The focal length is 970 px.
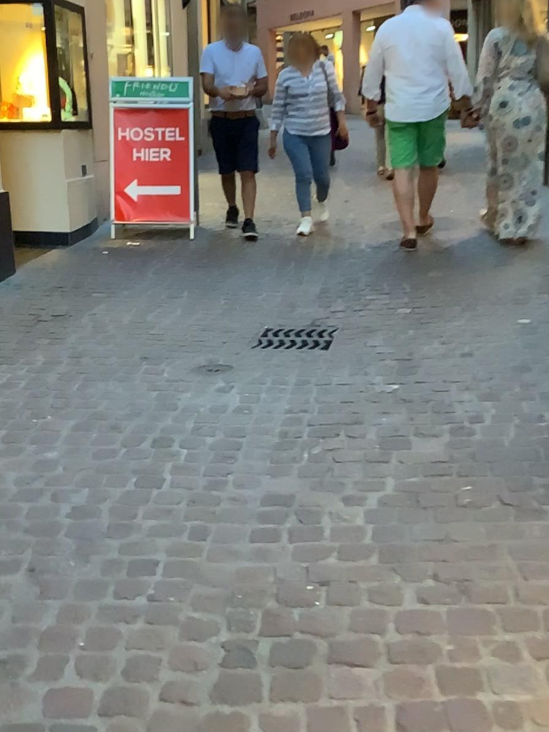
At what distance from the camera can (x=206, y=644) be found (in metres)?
2.24

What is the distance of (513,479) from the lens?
2.98 metres

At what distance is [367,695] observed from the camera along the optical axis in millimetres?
2026

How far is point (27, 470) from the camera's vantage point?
316 centimetres

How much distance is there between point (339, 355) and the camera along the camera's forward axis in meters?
4.35

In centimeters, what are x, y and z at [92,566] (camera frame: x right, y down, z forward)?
(-48, 52, 258)

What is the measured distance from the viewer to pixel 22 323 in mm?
4945

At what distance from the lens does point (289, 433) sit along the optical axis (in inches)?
136

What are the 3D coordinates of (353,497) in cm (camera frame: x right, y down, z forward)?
(24, 39, 294)

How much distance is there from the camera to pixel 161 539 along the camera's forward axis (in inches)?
107

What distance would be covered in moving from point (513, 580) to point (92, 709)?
3.44 feet

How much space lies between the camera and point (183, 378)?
409cm

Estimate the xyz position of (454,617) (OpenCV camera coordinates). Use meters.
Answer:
(0.41, 0.58, 2.28)
